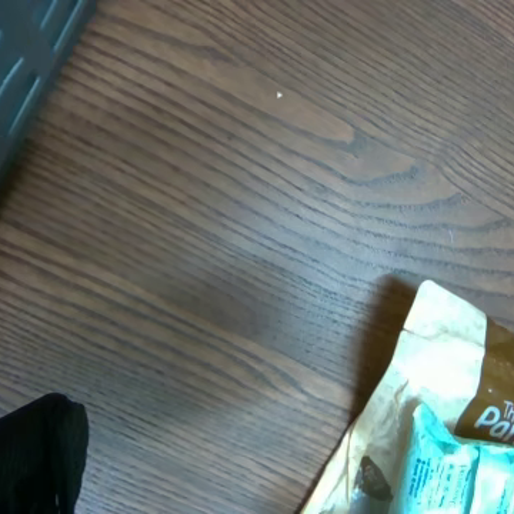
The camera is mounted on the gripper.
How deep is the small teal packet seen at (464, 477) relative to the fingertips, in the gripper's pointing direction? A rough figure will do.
3 inches.
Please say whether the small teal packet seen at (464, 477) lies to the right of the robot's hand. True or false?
True.
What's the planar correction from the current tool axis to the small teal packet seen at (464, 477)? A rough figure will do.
Right by 3 inches, down by 4 inches.
